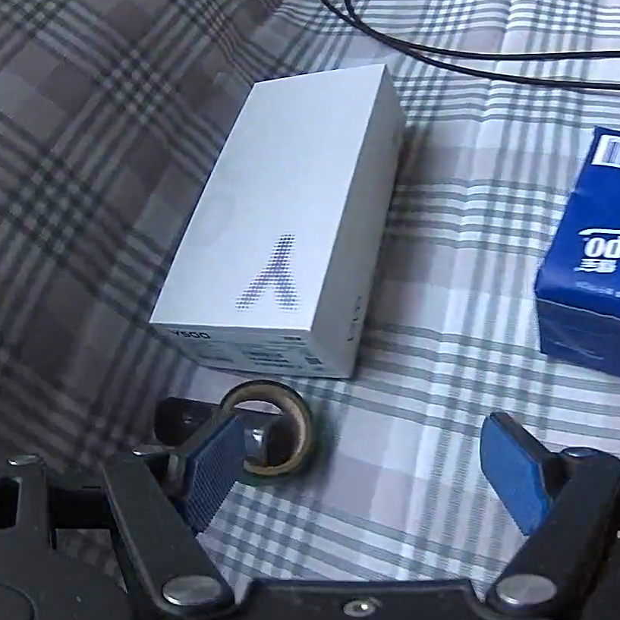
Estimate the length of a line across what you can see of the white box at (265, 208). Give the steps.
Actual size ~ 10.4 cm
Edges: (201, 195), (382, 234)
Size in pixels = sqrt((382 - 201)**2 + (234 - 195)**2) = 185 px
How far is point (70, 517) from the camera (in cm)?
8.1
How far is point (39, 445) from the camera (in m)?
0.25
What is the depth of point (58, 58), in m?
0.28
